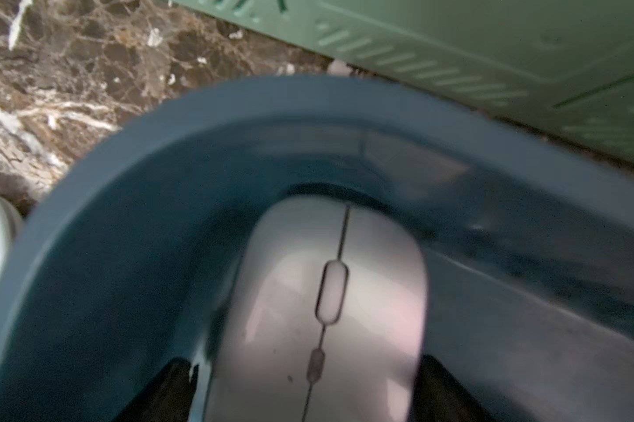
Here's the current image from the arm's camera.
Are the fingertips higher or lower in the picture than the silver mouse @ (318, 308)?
lower
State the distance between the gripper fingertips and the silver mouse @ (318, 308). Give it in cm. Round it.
3
